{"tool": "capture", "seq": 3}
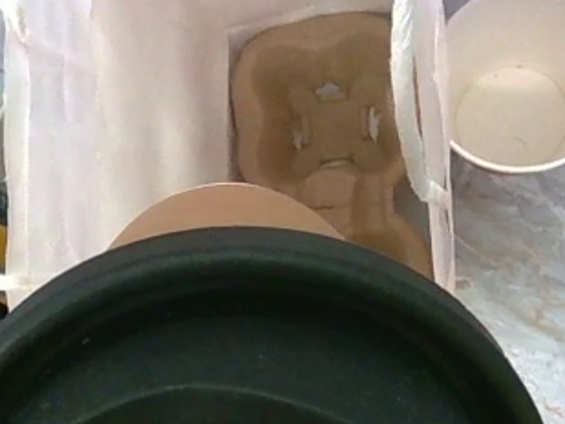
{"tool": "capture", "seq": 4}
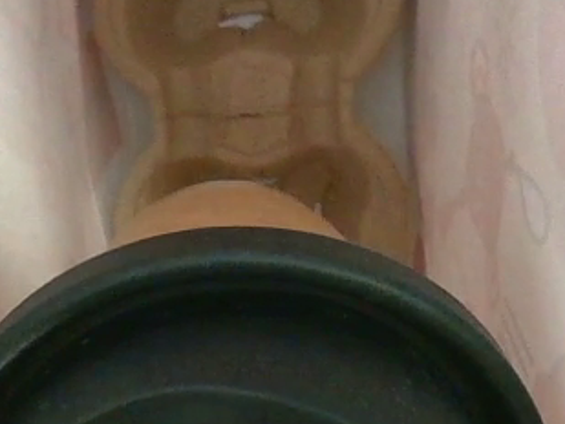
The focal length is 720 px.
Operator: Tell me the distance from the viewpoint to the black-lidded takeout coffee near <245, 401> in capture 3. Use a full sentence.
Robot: The depth at the black-lidded takeout coffee near <245, 401> in capture 3 is 7.1 centimeters.
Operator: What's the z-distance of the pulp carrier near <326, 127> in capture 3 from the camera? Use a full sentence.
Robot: Relative to the camera, the pulp carrier near <326, 127> in capture 3 sits at a depth of 43.3 centimeters.
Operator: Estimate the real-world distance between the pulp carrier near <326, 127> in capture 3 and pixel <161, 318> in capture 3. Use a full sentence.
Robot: A string stretched from the pulp carrier near <326, 127> in capture 3 to pixel <161, 318> in capture 3 would measure 35.9 centimeters.
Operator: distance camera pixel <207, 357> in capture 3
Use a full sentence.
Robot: The camera is separated from pixel <207, 357> in capture 3 by 7.4 centimeters.
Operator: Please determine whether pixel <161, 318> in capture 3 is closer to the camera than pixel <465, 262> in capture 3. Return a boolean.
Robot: True
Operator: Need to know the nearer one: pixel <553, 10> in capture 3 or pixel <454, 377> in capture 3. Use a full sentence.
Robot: In the depth comparison of pixel <553, 10> in capture 3 and pixel <454, 377> in capture 3, the closer one is pixel <454, 377> in capture 3.
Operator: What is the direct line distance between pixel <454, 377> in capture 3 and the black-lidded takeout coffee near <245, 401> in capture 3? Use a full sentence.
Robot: The actual distance between pixel <454, 377> in capture 3 and the black-lidded takeout coffee near <245, 401> in capture 3 is close to 3.3 centimeters.
